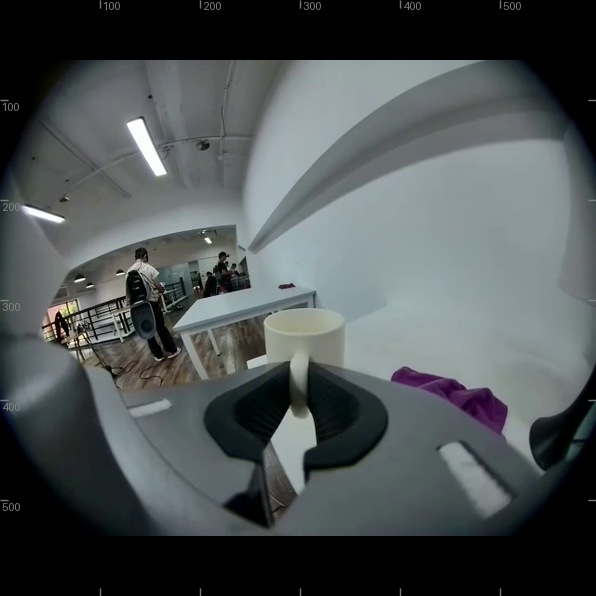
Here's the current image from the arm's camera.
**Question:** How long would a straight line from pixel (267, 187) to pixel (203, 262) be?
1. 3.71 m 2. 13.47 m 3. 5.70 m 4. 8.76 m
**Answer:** 1

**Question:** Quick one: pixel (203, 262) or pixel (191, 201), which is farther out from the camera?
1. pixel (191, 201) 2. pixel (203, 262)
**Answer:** 2

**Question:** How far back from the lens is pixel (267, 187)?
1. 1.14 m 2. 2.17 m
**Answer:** 1

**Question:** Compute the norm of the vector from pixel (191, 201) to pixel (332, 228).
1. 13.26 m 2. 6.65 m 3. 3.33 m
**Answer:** 3

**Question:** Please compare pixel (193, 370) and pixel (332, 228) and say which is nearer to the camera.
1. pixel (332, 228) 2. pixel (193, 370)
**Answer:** 1

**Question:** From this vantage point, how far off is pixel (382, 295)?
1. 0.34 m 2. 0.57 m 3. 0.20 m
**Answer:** 2

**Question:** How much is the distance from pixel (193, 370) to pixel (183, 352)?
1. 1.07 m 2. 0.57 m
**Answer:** 2

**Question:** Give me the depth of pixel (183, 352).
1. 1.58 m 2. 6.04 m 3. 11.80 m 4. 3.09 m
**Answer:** 1

